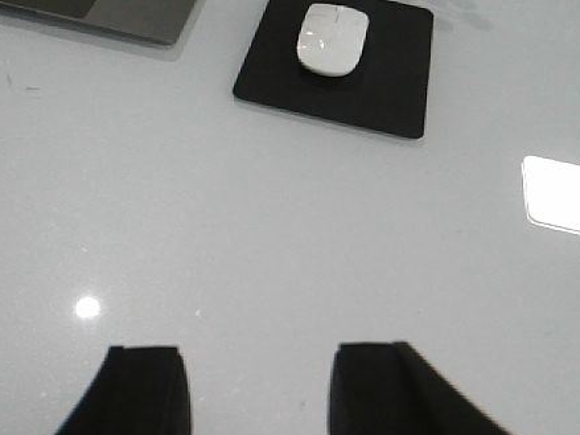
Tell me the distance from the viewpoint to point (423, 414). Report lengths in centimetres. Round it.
9cm.
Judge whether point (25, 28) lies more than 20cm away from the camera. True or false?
True.
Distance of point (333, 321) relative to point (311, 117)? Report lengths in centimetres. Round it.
20cm.
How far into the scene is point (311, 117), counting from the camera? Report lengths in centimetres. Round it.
54cm.
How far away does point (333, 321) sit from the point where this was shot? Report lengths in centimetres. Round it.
42cm.
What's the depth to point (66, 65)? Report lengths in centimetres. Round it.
54cm.
